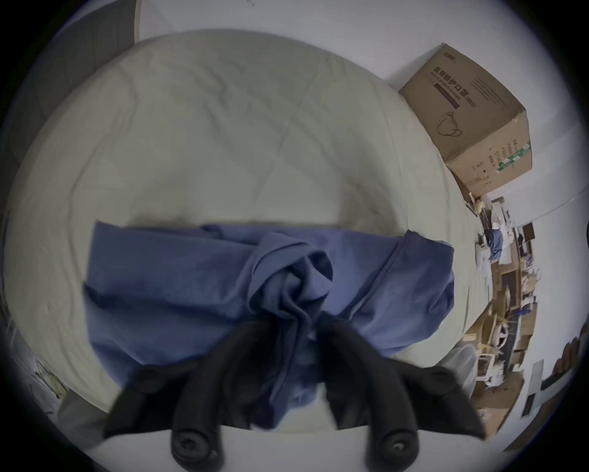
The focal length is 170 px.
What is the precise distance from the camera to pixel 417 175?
0.31m

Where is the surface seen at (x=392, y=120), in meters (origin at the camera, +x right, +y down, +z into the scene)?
(0.278, -0.331, 0.374)

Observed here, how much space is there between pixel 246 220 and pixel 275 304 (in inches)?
3.26

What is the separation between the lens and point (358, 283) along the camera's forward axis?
0.523ft

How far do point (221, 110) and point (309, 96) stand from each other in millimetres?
174

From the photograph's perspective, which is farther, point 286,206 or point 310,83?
point 310,83

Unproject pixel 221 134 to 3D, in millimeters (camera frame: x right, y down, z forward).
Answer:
(-86, -119, 170)

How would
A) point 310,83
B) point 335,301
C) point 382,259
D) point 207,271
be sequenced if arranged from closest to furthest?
point 207,271 → point 335,301 → point 382,259 → point 310,83

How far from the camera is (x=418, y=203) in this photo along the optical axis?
0.28m

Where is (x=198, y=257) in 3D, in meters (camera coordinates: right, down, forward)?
(-0.068, 0.015, 0.111)

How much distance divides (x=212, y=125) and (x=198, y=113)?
0.118 feet

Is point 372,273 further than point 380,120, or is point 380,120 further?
point 380,120

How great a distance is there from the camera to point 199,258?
11.1 centimetres

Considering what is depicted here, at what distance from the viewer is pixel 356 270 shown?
0.16 meters

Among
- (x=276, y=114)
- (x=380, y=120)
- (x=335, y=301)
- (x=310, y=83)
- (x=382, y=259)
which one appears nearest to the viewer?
(x=335, y=301)

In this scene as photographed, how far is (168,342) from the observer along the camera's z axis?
87 millimetres

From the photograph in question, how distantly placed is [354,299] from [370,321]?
0.03m

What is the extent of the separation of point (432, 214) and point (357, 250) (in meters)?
0.27

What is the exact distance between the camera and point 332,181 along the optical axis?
205 millimetres

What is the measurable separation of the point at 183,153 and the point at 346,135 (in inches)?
9.47

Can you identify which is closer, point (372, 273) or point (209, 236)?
point (209, 236)

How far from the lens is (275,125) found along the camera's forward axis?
0.20 m

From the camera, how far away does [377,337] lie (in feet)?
0.51
